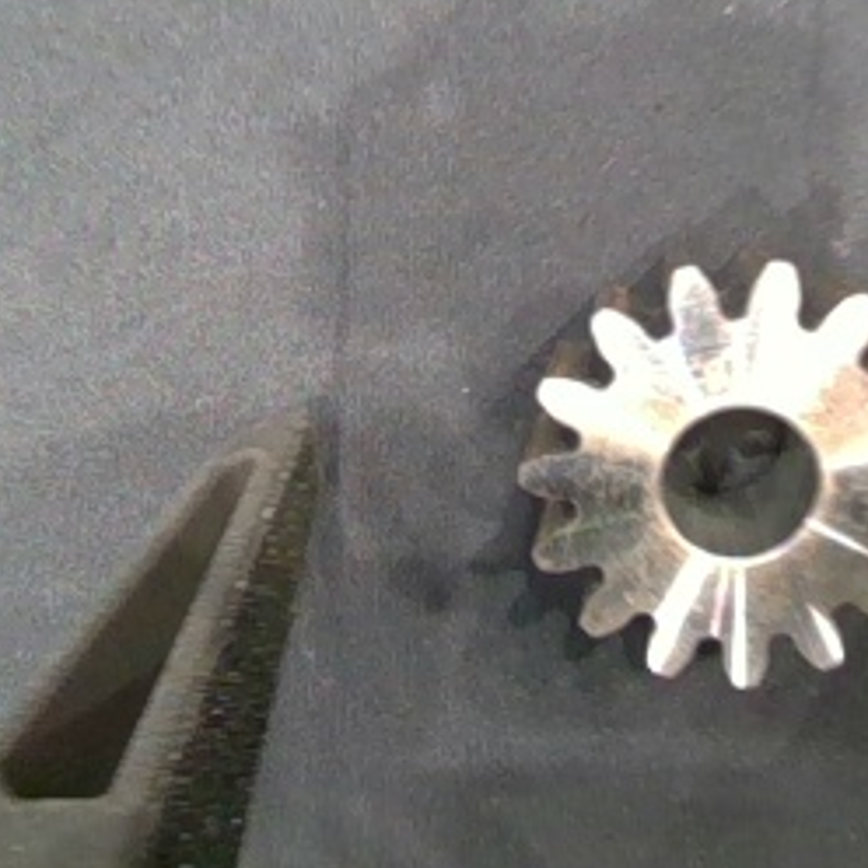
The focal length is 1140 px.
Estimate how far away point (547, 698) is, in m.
0.142
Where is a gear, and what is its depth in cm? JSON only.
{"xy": [743, 470], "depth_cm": 11.5}
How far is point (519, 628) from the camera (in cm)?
13.9
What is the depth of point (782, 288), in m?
0.109
